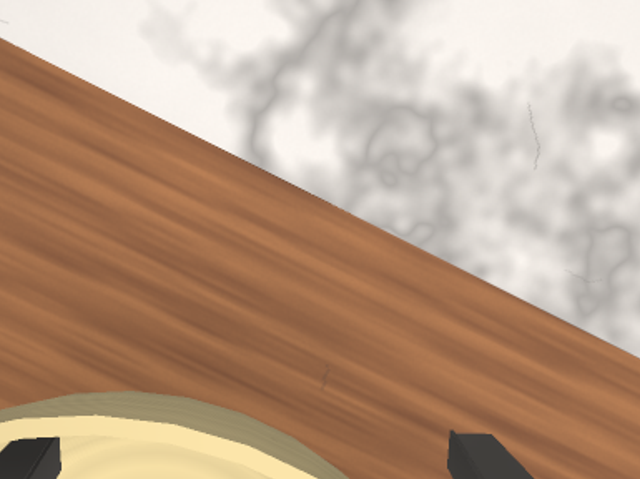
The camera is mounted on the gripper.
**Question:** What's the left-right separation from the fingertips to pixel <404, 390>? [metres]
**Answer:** I'd say 0.034 metres to the right.

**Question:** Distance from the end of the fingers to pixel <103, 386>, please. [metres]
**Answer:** I'd put it at 0.045 metres.

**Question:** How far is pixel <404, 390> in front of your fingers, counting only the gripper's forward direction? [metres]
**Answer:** Around 0.026 metres to go.

